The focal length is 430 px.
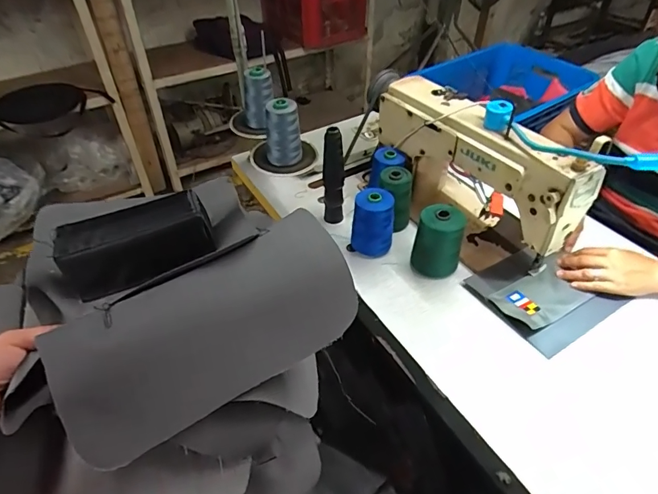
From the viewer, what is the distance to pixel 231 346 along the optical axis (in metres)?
0.320

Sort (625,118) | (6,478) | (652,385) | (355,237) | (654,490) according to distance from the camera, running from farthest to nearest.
(625,118) → (355,237) → (652,385) → (654,490) → (6,478)

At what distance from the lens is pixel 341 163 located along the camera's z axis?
0.780 metres

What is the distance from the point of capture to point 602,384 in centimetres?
61.6

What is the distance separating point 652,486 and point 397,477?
0.324m

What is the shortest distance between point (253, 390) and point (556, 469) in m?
0.423

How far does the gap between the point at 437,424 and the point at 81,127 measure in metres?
1.869

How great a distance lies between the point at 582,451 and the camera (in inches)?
21.64

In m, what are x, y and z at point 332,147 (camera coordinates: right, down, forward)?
(0.006, -0.173, 0.756)

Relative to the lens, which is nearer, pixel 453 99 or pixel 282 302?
pixel 282 302

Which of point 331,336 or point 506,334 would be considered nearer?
point 331,336

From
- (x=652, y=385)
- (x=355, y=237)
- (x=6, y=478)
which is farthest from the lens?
(x=355, y=237)

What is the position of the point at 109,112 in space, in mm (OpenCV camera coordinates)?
(-939, -575, 1828)

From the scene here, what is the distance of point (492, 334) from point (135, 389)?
21.28 inches

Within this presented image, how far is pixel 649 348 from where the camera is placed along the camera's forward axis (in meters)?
0.657

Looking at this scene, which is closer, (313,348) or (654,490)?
(313,348)

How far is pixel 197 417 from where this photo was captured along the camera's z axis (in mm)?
302

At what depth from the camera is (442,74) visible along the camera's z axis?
1436mm

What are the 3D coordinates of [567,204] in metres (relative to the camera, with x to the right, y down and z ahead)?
(0.342, -0.061, 0.626)

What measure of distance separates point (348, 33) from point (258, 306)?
2202 mm

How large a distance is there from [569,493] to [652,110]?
0.735m

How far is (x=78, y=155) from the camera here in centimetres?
187.9

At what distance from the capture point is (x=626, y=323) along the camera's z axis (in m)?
0.689
